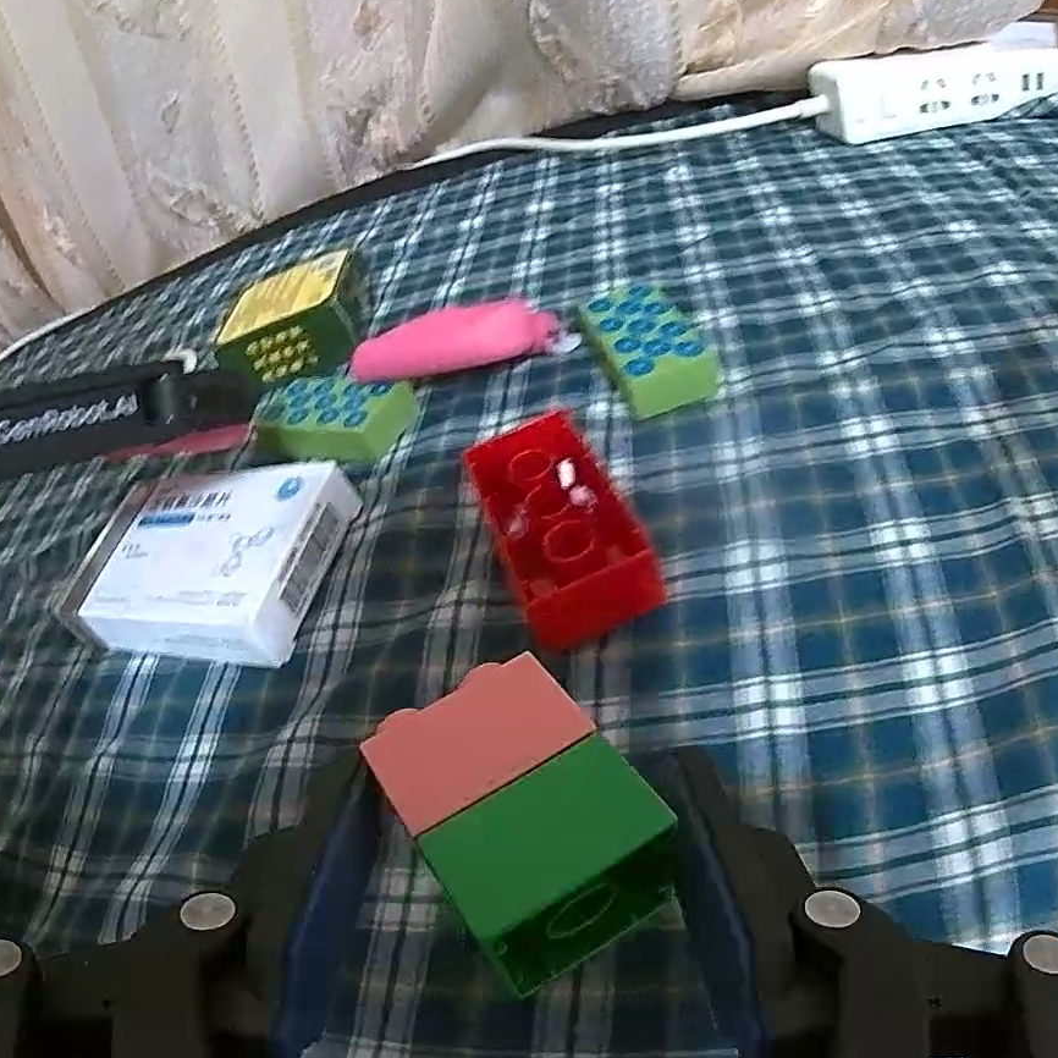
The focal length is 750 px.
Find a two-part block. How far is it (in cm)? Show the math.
Location: (532, 821)
Edges: (434, 871), (618, 753)
Size in the image = √((618 - 434)² + (871 - 753)²) = 219 px
Actual size ≈ 3.0 cm
Distance from the camera = focal length × actual size / size in the image = 750 × 3.0 / 219 = 10.3 cm
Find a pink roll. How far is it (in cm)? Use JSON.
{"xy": [457, 336], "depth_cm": 24.6}
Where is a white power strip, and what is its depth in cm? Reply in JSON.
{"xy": [877, 99], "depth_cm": 32.0}
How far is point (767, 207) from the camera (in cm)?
30.7
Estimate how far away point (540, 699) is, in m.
0.113
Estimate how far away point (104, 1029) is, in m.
0.061
